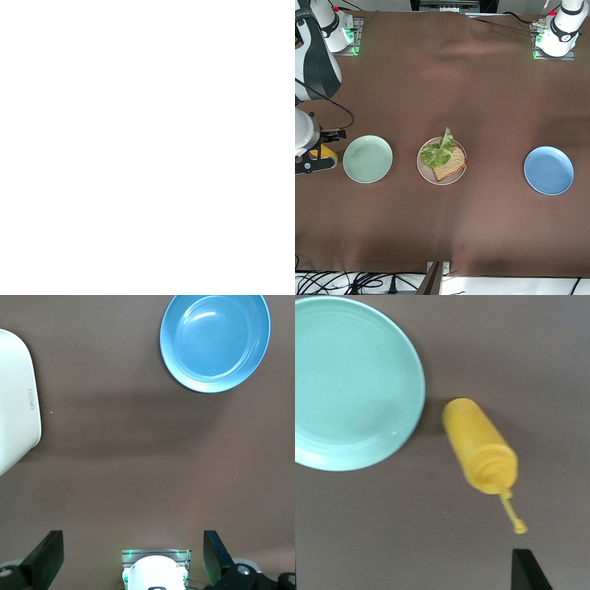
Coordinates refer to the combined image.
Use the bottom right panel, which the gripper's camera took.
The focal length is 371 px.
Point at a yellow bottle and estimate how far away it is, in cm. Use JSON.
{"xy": [479, 446], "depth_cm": 33.1}
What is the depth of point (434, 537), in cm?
52.9
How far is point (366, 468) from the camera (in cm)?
47.5
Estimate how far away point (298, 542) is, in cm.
50.8
